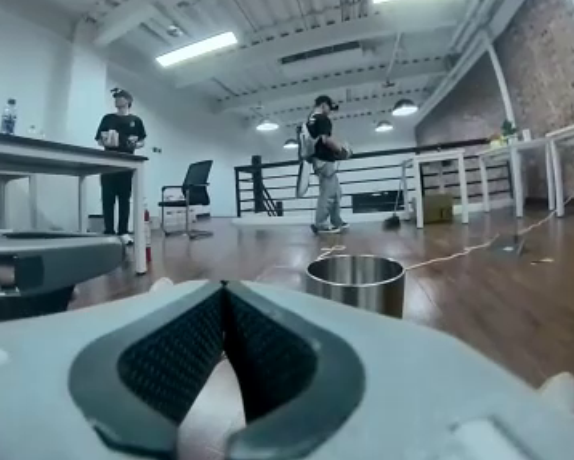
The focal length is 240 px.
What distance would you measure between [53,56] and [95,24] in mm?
772

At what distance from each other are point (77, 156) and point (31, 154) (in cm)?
22.8

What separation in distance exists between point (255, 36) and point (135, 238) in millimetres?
3515

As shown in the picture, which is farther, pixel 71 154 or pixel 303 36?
pixel 303 36

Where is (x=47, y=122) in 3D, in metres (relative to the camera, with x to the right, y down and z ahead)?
(-2.719, -1.069, 1.702)

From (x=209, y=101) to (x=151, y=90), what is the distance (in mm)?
1852

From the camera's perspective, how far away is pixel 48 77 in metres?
1.527

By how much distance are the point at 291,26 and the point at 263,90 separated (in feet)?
7.545

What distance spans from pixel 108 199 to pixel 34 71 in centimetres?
181.6

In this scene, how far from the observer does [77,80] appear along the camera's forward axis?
1.790 meters

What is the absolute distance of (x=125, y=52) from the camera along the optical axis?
2.502 m

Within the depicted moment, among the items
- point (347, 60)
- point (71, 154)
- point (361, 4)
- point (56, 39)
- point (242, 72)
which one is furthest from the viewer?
point (242, 72)

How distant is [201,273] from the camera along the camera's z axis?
1.492m

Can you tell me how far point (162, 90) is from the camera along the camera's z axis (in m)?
3.466

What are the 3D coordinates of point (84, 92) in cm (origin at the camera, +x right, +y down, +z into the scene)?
(-244.4, -156.7, 192.1)

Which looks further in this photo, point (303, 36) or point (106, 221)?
point (303, 36)

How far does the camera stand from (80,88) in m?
1.870

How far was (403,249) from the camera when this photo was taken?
1858mm

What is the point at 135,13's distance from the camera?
1565mm

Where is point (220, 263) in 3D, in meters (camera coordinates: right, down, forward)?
(-0.461, 0.251, 1.708)

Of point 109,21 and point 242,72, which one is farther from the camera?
point 242,72

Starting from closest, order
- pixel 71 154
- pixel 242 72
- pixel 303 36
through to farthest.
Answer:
1. pixel 71 154
2. pixel 303 36
3. pixel 242 72

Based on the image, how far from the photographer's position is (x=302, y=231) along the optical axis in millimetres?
2987
